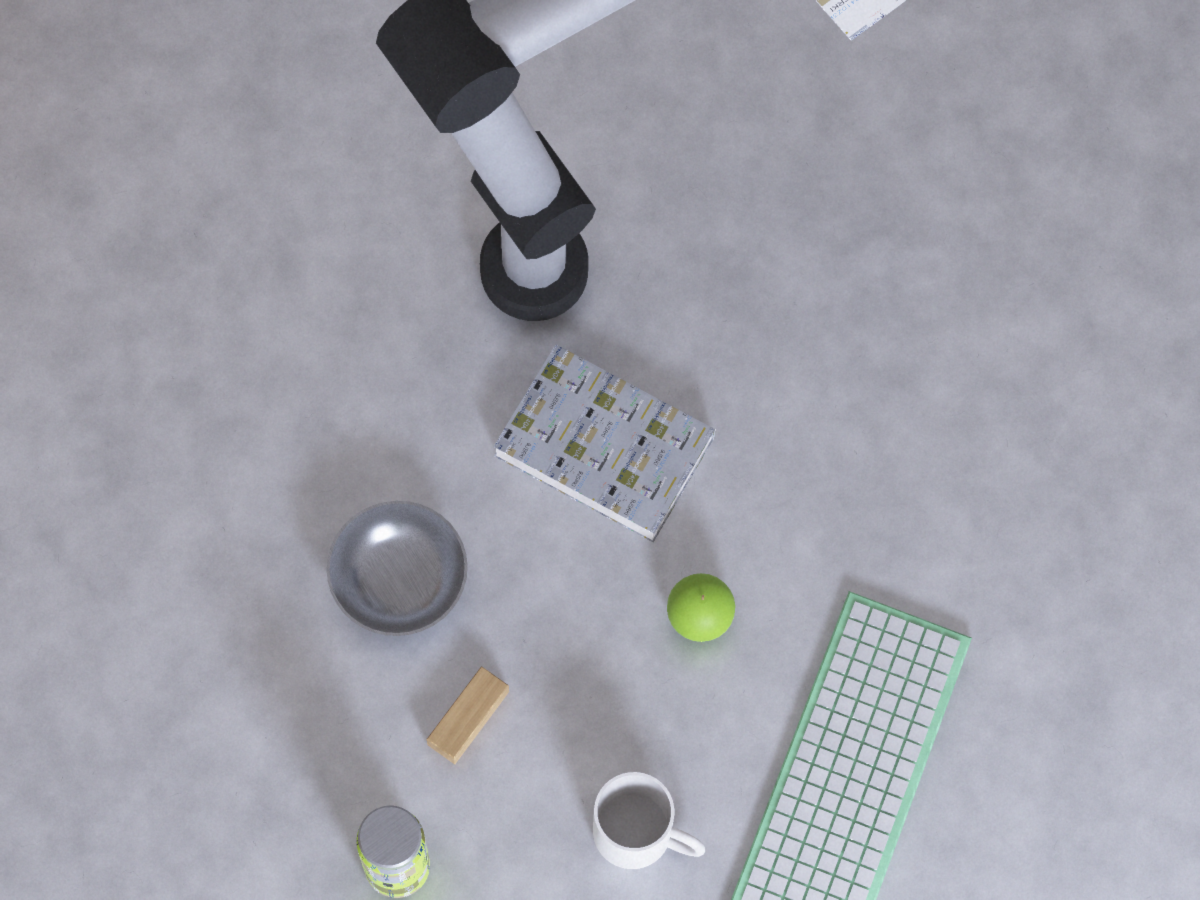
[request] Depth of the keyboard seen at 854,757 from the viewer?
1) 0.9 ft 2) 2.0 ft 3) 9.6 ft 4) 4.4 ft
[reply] 3
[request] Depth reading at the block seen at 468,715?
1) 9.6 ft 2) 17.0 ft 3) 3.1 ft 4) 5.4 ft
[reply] 1
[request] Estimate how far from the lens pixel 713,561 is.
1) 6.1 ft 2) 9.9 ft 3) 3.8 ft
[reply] 2
